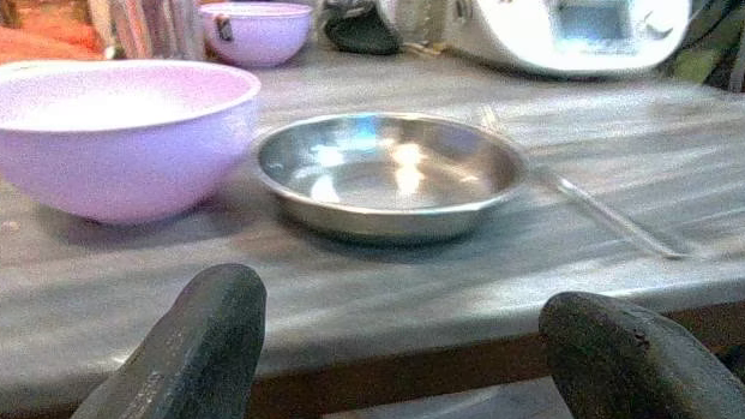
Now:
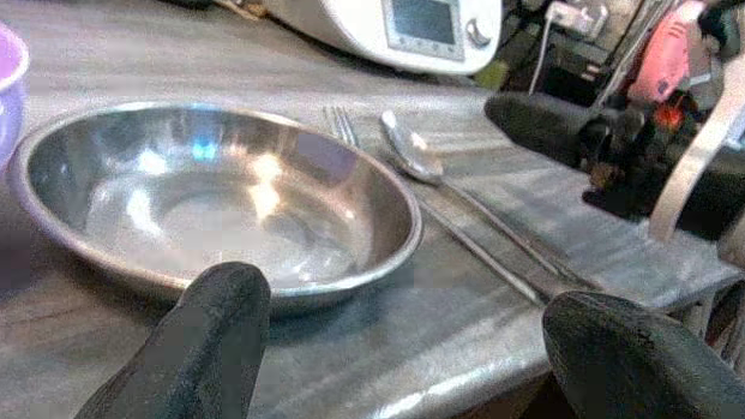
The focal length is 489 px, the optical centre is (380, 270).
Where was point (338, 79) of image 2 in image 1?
[504, 91]
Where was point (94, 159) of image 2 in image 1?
[295, 153]
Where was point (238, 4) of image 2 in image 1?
[424, 44]
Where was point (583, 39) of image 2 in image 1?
out of view
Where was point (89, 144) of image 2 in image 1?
[292, 144]
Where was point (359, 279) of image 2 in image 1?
[458, 209]
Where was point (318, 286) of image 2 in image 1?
[424, 212]
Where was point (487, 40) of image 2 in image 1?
[669, 29]
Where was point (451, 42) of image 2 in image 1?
[625, 39]
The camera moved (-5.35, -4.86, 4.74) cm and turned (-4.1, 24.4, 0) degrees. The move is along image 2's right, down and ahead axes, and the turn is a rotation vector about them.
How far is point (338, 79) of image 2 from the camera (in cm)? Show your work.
Same point in image 1: (504, 91)
Lens distortion: small
Corrected for the turn = (504, 91) rotated by (4.1, -24.4, 0) degrees = (293, 53)
Parallax in x = 293 - 338 = -45 px
Pixels from centre = 293 - 380 = -87 px
Depth = (focal length × move right - pixels from centre × move ahead) / parallax = (489 × (-5.35) - (-87) × 4.74) / (-45) = (-2616.15 - (-412.38)) / (-45) = -2203.77 / (-45) = 49.0 cm
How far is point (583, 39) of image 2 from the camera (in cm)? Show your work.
Same point in image 1: out of view, so can't triangulate
Estimated depth ≈ 76.1 cm
